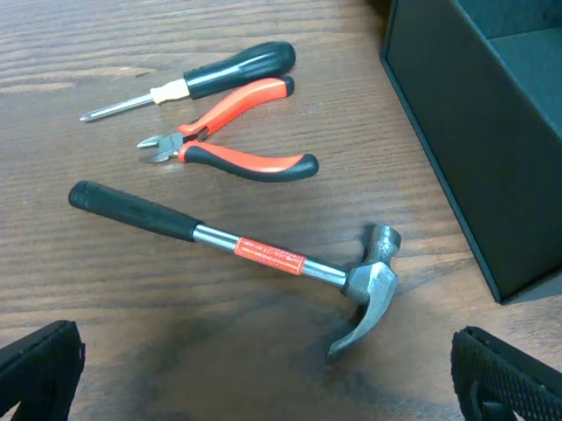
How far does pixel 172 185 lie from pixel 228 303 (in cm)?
8.1

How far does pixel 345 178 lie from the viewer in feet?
0.723

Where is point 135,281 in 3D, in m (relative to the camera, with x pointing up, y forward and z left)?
(-0.037, 0.195, 0.076)

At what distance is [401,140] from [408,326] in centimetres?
11.1

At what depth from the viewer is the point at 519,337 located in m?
0.173

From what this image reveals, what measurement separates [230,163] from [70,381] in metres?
0.145

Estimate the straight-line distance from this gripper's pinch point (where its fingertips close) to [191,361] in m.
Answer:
0.095

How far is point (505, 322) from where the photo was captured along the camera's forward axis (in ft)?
0.581

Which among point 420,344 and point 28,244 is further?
point 28,244

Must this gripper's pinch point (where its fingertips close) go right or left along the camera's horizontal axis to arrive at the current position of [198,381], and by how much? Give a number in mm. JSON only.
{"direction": "left", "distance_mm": 33}

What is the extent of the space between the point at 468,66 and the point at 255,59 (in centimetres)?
13.2

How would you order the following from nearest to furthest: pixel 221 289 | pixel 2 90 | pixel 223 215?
pixel 221 289
pixel 223 215
pixel 2 90

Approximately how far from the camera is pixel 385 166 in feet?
0.733

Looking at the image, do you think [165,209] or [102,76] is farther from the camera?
[102,76]

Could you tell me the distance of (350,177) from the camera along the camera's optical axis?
0.725 feet

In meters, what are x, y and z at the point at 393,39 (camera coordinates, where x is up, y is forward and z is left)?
(0.107, 0.239, -0.070)

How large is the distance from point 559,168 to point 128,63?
10.83 inches

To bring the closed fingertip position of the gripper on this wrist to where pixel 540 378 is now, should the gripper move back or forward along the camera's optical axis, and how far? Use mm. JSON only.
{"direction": "back", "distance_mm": 27}

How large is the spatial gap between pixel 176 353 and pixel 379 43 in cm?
24.6

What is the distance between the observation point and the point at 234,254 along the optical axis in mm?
200

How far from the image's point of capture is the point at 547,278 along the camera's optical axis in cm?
15.3

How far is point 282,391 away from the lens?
0.546 ft

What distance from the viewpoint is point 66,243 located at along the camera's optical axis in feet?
0.681

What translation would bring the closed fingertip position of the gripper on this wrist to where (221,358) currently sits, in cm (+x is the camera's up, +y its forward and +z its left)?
(-3.4, 7.9, 2.3)

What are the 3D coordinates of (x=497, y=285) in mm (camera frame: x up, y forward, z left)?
(-36, 183, -102)

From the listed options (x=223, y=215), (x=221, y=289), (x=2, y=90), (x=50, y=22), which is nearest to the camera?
(x=221, y=289)

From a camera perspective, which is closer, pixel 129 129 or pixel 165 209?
pixel 165 209
